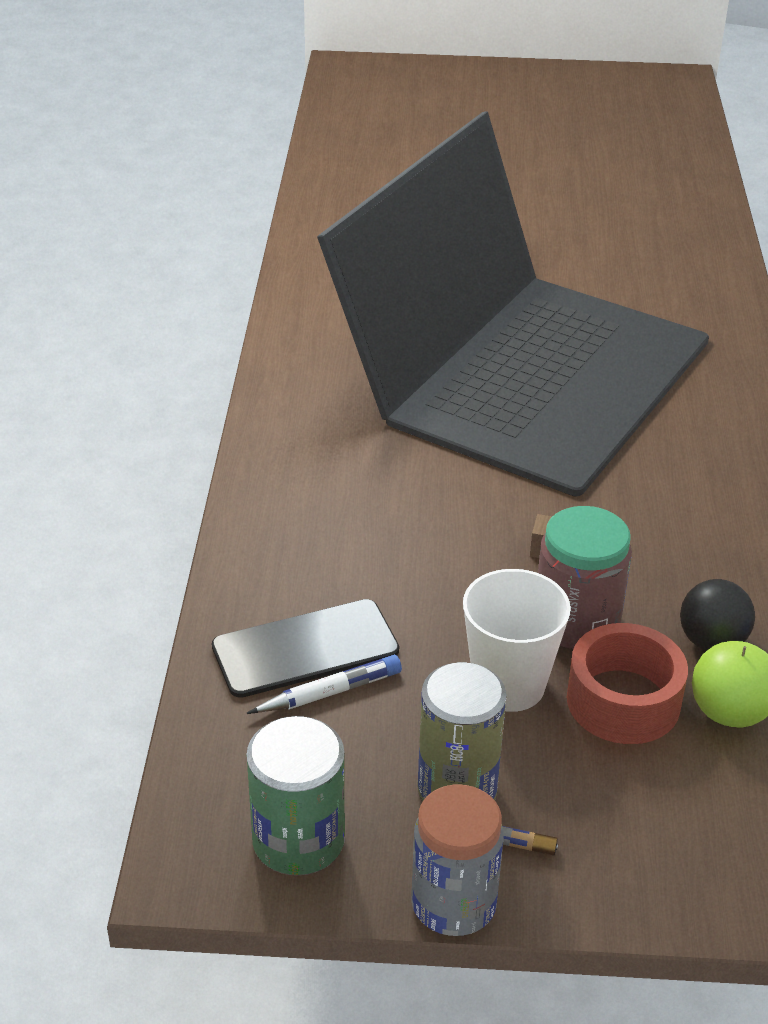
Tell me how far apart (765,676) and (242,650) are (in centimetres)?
45.9

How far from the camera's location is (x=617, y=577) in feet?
4.364

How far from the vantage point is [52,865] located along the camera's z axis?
6.693 ft

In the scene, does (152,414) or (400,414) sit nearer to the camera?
(400,414)

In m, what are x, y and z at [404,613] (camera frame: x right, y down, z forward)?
(0.019, 0.095, 1.417)

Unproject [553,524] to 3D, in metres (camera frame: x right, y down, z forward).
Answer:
(0.151, 0.011, 1.344)

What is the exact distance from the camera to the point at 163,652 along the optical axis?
2.354m

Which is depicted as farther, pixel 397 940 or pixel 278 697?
pixel 278 697

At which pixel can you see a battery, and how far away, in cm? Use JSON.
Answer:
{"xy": [530, 841], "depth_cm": 119.9}

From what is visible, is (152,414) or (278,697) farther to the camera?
(152,414)

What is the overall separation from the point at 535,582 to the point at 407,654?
0.142 m

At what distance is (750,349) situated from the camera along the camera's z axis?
5.808ft

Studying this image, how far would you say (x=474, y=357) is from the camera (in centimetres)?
172.6

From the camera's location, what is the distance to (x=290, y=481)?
5.142ft

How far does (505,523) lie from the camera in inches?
59.85

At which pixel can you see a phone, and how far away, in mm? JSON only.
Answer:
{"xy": [303, 647], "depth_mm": 1369}

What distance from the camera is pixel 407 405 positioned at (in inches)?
65.10

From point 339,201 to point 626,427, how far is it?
0.612 meters

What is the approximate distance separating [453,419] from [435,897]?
64.8 centimetres
